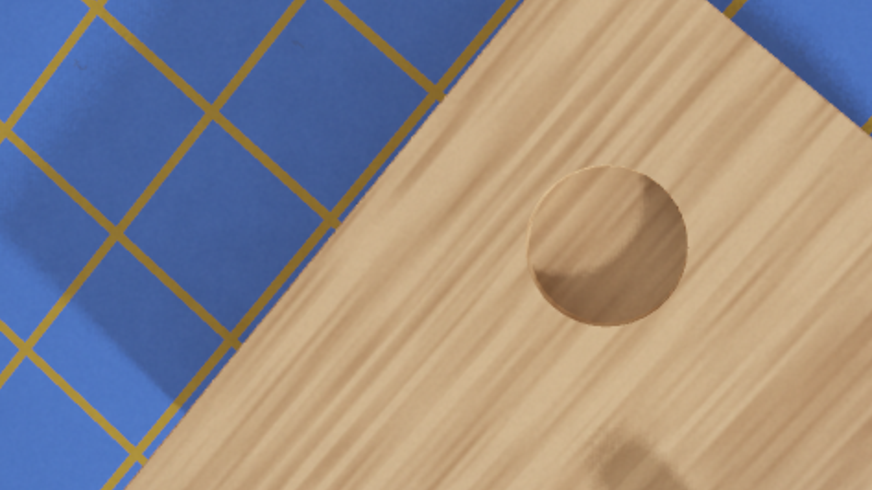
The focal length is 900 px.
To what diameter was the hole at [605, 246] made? approx. 3.5 cm
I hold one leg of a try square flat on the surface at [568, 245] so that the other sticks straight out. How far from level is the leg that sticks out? approx. 90°
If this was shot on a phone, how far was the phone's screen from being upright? approx. 77°
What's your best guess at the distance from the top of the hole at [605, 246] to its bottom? approx. 0.7 cm
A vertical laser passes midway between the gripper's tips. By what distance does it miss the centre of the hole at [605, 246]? approx. 5.1 cm
